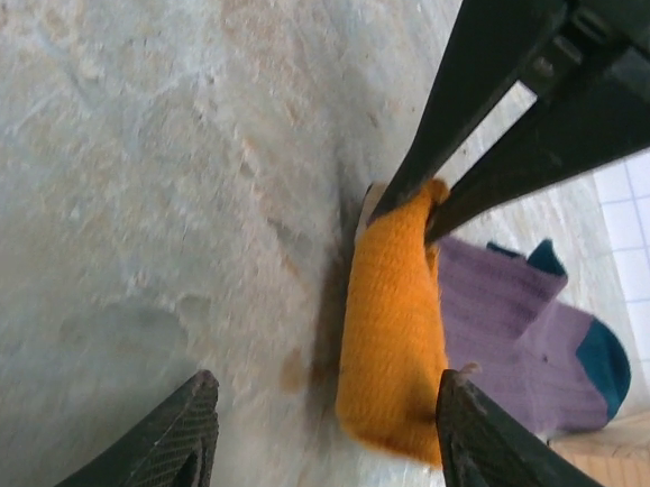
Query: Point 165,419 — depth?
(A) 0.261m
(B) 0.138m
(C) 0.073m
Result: C
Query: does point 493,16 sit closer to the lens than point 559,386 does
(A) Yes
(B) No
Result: A
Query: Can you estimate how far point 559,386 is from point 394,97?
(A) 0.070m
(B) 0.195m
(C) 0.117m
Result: B
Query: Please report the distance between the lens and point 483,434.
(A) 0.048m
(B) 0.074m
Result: B
